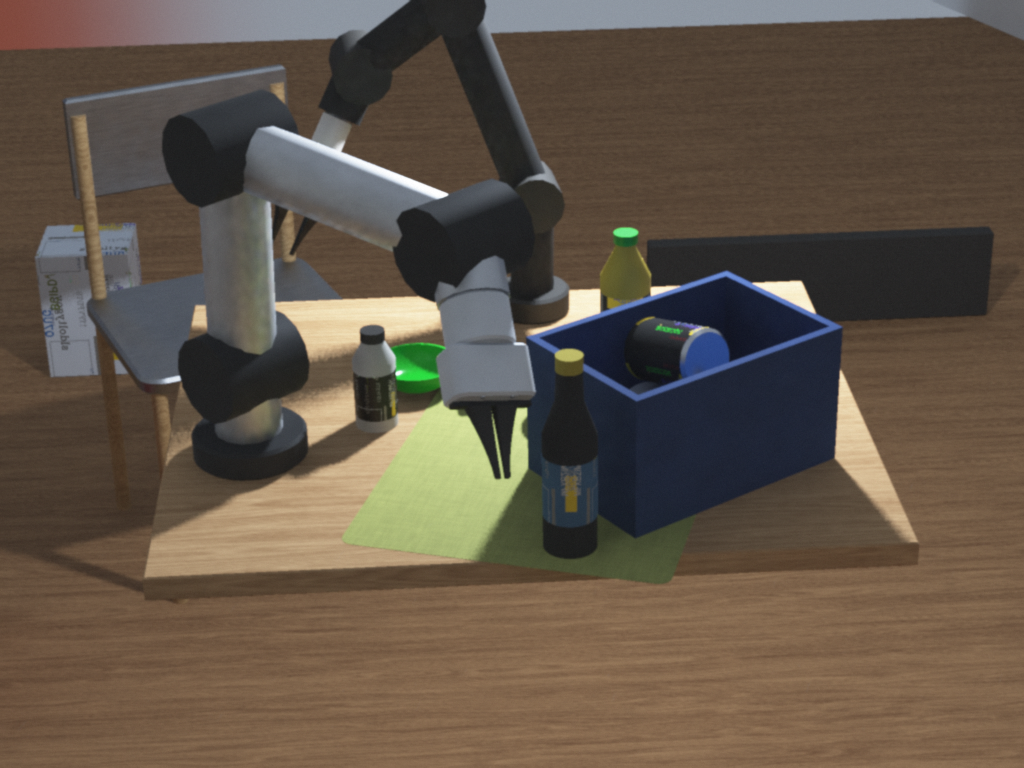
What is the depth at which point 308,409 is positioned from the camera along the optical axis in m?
2.560

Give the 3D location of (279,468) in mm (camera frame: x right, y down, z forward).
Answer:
(-271, 98, 2405)

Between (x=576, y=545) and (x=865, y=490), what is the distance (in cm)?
36.1

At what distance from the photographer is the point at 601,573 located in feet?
7.245

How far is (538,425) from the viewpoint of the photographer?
2.371 meters

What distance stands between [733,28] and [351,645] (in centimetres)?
373.7

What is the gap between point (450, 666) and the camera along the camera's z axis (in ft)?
11.805

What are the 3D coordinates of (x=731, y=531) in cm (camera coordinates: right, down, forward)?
(24.2, 16.3, 228.1)

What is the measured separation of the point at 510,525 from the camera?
2.301 m

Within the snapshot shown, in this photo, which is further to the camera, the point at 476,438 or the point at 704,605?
the point at 704,605

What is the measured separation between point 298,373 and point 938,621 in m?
1.698

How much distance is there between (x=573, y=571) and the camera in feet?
7.260

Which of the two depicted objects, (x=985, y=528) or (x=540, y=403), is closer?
(x=540, y=403)

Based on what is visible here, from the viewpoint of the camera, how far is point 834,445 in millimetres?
2416

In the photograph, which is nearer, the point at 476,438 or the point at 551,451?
the point at 551,451

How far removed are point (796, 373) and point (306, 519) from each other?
57.6 centimetres

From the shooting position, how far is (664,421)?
87.82 inches
